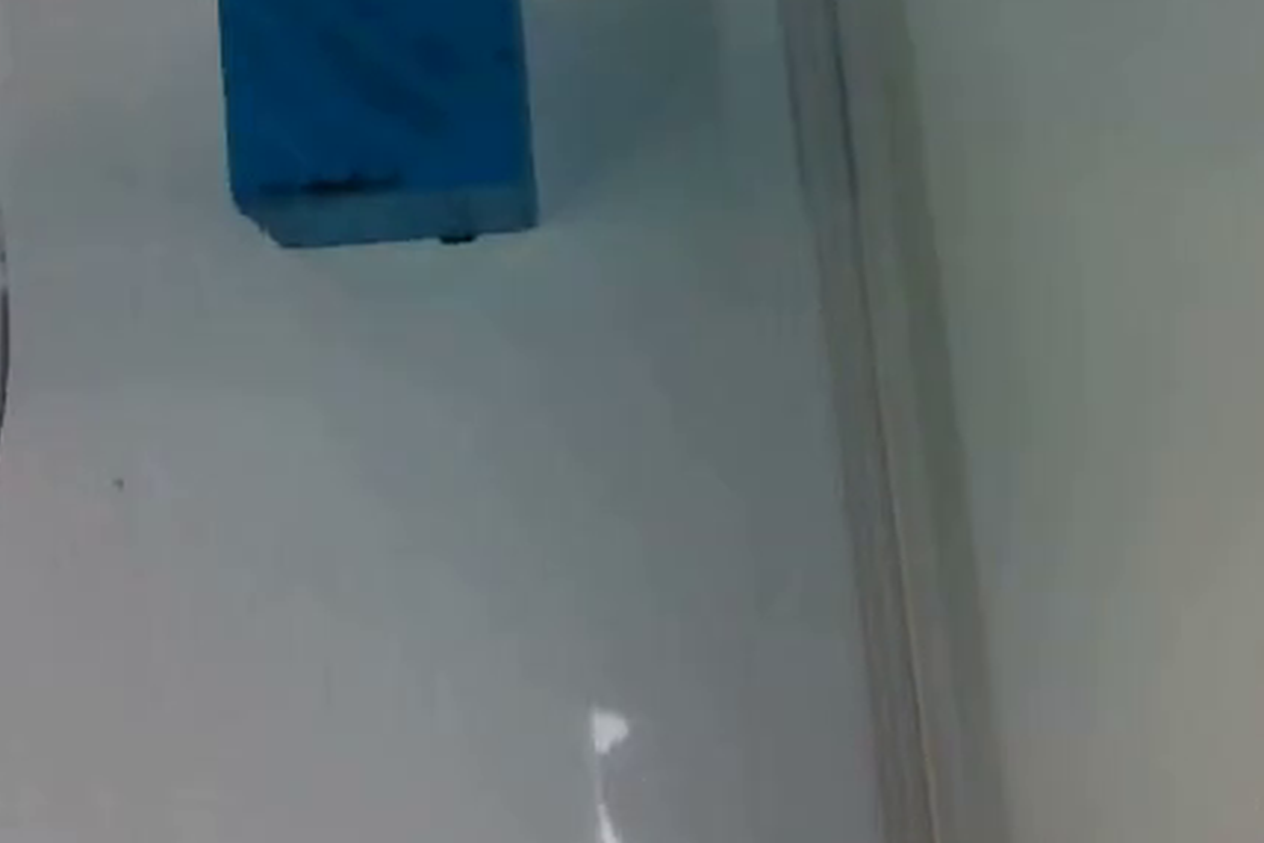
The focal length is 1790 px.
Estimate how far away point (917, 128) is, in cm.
37.0
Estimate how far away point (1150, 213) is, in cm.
36.8
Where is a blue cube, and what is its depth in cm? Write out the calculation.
Location: (372, 51)
Edges: (226, 89), (526, 67)
Span in pixels = √((526 − 226)² + (89 − 67)²) = 301 px
Actual span ≈ 5.1 cm
Distance = focal length × actual span ÷ span in pixels = 1790 × 5.1 ÷ 301 = 30.3 cm
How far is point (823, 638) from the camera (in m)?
0.347
